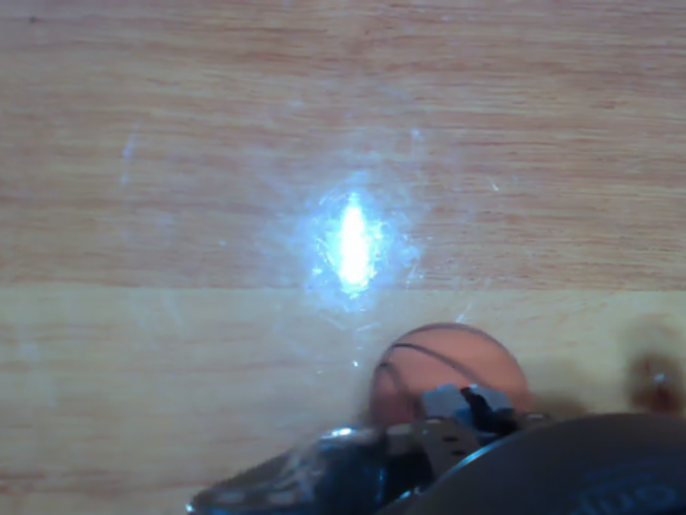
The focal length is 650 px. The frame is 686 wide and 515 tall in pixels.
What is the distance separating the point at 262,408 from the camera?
0.919ft

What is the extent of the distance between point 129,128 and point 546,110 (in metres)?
0.187

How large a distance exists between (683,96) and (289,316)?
0.656 ft

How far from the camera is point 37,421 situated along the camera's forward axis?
0.282 metres

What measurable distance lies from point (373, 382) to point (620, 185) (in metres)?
0.139

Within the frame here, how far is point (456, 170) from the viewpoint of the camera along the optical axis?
287mm

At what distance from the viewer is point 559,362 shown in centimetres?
27.8

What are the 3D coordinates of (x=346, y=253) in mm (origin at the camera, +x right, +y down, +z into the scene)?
(2, -2, 285)

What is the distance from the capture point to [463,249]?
0.931 ft

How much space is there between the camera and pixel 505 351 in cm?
27.9

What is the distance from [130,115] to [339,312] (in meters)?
0.129

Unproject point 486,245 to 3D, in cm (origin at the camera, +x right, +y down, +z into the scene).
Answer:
(6.3, -0.5, 28.4)

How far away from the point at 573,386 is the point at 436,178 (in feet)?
0.354

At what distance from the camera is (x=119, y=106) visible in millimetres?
294

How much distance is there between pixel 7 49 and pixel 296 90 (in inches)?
5.24

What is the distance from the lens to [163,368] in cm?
28.3

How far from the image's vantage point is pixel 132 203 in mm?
290

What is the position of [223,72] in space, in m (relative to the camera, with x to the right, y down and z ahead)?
(-0.054, -0.084, 0.294)
